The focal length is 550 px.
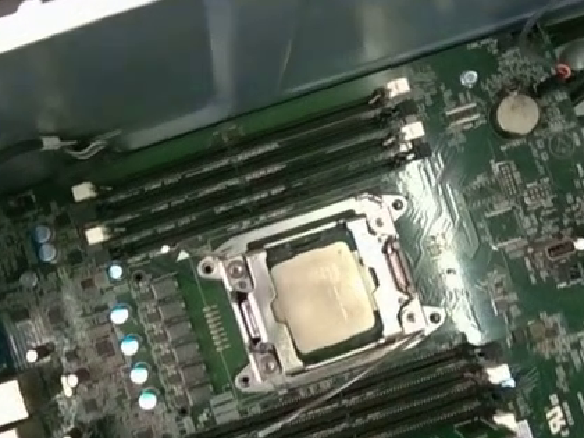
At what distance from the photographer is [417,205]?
269 mm

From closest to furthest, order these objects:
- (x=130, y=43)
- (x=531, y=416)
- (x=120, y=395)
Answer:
1. (x=130, y=43)
2. (x=120, y=395)
3. (x=531, y=416)

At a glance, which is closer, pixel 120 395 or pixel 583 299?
pixel 120 395

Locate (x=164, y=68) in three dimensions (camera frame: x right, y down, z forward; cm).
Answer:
(-4.2, -4.9, 18.0)

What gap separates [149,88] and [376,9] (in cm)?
8.2

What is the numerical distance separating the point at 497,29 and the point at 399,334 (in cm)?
15.0

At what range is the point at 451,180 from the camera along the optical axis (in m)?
0.272

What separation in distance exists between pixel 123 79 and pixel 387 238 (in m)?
0.140

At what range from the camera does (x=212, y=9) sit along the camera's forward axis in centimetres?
14.9

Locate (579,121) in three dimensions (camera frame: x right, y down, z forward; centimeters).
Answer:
(13.6, -4.6, 28.2)

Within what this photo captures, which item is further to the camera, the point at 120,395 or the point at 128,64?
the point at 120,395

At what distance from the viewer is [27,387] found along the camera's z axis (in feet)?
0.734

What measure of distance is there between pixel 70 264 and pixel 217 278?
0.069m

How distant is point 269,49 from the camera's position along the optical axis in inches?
7.66

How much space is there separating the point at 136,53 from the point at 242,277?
0.121 metres

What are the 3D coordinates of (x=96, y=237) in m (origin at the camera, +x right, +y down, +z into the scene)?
(-0.085, 0.008, 0.233)

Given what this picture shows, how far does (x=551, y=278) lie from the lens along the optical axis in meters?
0.274

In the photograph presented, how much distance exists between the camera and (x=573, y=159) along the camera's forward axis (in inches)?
11.00

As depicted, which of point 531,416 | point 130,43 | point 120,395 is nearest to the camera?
point 130,43

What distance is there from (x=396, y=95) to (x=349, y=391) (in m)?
0.136

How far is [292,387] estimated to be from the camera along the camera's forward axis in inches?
10.03

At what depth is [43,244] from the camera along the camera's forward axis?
0.245 metres

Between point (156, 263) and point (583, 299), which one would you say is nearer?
point (156, 263)
